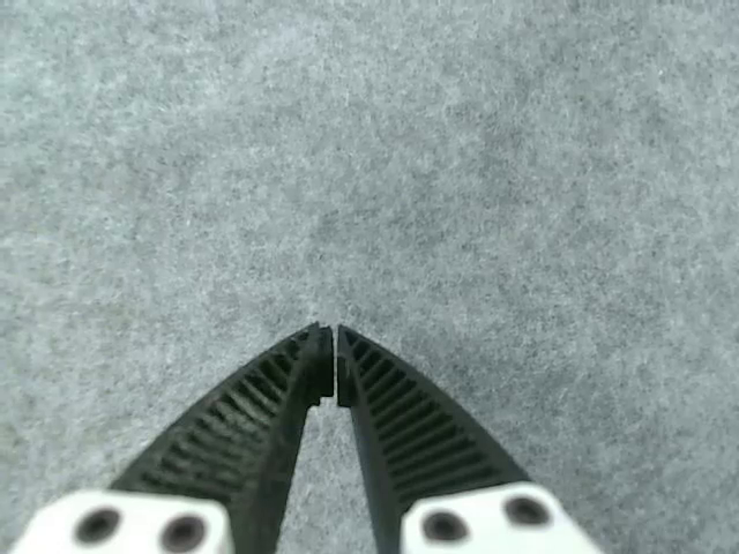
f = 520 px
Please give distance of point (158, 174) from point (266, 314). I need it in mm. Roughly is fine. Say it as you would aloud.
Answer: Fifty-one millimetres.
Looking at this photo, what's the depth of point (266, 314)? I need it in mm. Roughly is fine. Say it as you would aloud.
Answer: One hundred fifty millimetres.
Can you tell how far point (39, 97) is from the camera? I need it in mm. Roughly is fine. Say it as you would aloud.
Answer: One hundred fifty-one millimetres.
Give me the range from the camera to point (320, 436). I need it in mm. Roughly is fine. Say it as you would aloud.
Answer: One hundred forty-eight millimetres.
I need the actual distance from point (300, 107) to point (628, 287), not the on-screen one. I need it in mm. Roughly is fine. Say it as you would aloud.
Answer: One hundred nine millimetres.
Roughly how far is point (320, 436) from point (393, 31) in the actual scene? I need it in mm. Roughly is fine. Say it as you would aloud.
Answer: One hundred nineteen millimetres.
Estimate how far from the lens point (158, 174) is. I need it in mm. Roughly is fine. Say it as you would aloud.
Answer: One hundred fifty-one millimetres.
